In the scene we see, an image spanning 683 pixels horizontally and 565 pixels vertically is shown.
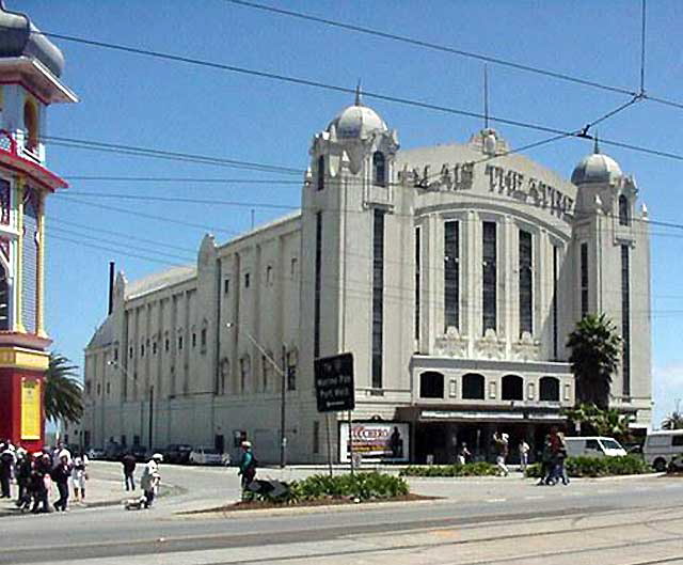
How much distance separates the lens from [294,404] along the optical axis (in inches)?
3049

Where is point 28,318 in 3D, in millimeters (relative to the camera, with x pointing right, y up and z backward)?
(-12439, -1441, -48938)

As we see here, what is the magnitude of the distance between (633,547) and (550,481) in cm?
2250

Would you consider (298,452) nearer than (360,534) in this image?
No

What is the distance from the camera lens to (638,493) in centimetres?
3638

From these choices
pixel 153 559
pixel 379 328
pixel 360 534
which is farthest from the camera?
pixel 379 328

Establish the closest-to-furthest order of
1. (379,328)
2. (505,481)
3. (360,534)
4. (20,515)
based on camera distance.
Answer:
1. (360,534)
2. (20,515)
3. (505,481)
4. (379,328)

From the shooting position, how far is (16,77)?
47406mm

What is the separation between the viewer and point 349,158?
7569cm

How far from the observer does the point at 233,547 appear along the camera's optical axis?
20.2 m

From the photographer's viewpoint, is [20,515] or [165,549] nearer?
[165,549]

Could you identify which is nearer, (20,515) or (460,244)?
(20,515)

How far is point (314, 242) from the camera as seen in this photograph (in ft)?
249

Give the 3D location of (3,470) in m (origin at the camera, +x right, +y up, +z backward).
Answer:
(-10.34, -5.75, -37.72)

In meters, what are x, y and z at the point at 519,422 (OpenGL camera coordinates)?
(11.32, -8.91, -78.50)

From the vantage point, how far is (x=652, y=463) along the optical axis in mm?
57750

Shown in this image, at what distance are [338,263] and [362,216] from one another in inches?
134

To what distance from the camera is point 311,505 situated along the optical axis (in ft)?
101

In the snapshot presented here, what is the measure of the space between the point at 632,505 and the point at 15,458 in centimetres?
2055

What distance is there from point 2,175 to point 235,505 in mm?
21134

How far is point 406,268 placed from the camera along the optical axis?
76.0 meters

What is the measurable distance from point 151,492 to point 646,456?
105 ft

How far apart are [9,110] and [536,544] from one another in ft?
109
